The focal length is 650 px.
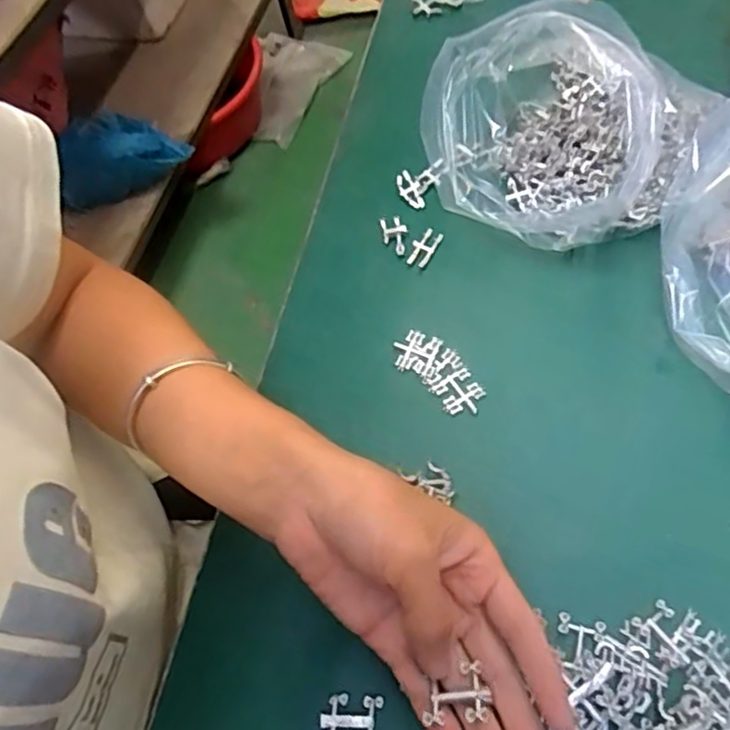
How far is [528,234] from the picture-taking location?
16.08 inches

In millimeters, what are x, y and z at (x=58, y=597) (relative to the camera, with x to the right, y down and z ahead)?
(-99, 75, 220)

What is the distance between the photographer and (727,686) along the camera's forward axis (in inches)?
11.44

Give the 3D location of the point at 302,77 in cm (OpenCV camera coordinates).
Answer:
(-15.9, -73.8, 165.2)

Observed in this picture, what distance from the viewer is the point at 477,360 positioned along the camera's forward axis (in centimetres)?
39.6

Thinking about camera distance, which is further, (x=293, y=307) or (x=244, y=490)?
(x=293, y=307)

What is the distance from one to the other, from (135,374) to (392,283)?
174mm

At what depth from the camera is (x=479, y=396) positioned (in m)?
0.382

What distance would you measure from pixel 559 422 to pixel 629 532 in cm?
7.0

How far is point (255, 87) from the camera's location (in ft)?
5.335

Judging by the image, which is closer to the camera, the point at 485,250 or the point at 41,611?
the point at 41,611

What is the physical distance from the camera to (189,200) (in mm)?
1451

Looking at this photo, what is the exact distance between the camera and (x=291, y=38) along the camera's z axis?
5.642 ft

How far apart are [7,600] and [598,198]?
1.254ft

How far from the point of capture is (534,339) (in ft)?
1.312

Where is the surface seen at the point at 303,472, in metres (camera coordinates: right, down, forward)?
(-0.026, 0.045, 0.279)

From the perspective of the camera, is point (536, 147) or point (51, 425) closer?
point (51, 425)

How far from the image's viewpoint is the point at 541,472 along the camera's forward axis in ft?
1.170

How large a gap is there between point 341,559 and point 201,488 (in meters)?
0.080

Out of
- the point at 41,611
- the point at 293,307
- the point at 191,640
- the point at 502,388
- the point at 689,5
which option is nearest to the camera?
the point at 41,611

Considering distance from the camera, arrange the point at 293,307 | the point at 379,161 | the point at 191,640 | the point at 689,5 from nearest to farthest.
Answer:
the point at 191,640 → the point at 293,307 → the point at 379,161 → the point at 689,5

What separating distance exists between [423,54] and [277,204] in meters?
0.962

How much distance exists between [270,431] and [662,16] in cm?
51.4
